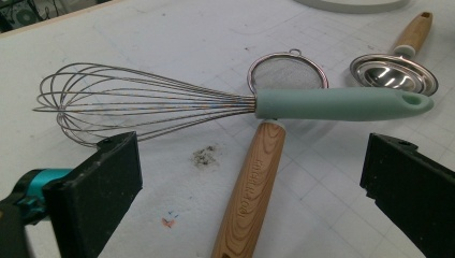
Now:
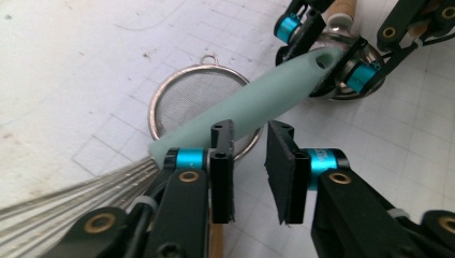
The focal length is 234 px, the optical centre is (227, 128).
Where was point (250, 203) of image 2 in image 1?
[303, 147]
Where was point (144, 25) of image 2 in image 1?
[249, 32]
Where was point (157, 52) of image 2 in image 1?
[255, 48]
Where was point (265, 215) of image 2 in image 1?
[313, 156]
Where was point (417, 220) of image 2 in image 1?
hidden
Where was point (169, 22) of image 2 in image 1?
[267, 33]
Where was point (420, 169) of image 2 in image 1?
out of view
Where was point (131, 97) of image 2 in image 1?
[231, 69]
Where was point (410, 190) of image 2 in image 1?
hidden
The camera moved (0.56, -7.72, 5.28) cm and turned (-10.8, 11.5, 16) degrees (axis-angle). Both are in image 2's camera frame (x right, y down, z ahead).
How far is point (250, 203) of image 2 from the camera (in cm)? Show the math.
Match in image 1: (303, 147)
Lens distortion: small
Corrected for the turn = (303, 147) rotated by (10.8, -11.5, -16) degrees = (251, 89)
Disparity in y = 89 - 203 = -114 px
Pixels from centre = 89 - 128 = -39 px
Depth = (focal length · move down - pixels from centre · move ahead) / disparity = (234 · (-7.72) - (-39) · 5.28) / (-114) = (-1806.48 - (-205.92)) / (-114) = -1600.56 / (-114) = 14.0 cm
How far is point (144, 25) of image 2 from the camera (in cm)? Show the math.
Match in image 1: (249, 32)
Lens distortion: small
Corrected for the turn = (249, 32) rotated by (10.8, -11.5, -16) degrees = (165, -22)
Disparity in y = -22 - 25 = -47 px
Pixels from centre = -22 - 128 = -150 px
Depth = (focal length · move down - pixels from centre · move ahead) / disparity = (234 · (-7.72) - (-150) · 5.28) / (-47) = (-1806.48 - (-792)) / (-47) = -1014.48 / (-47) = 21.6 cm
